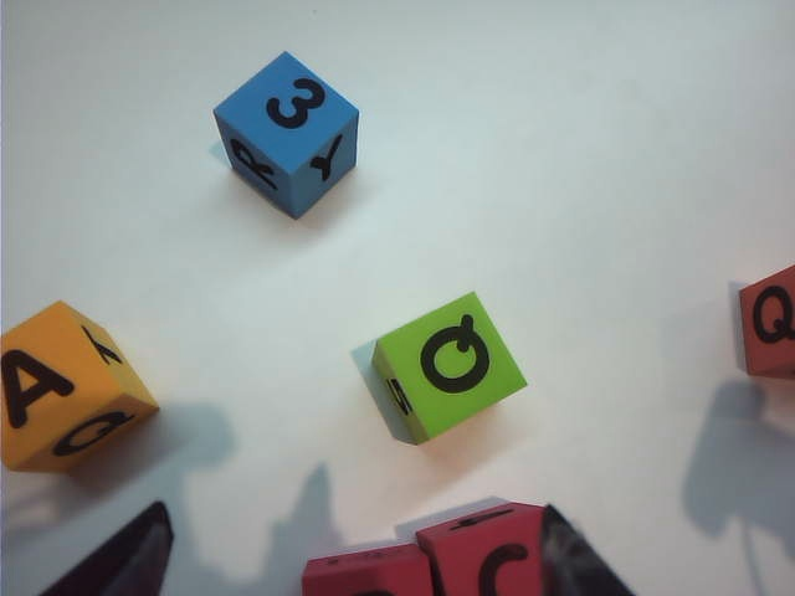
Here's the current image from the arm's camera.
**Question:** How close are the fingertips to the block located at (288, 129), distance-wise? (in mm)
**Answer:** 222 mm.

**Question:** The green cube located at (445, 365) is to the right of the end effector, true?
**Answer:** Yep.

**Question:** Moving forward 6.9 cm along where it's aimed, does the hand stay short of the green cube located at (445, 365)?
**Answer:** Yep.

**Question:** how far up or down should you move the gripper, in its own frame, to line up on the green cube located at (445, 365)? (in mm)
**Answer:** Down: 68 mm.

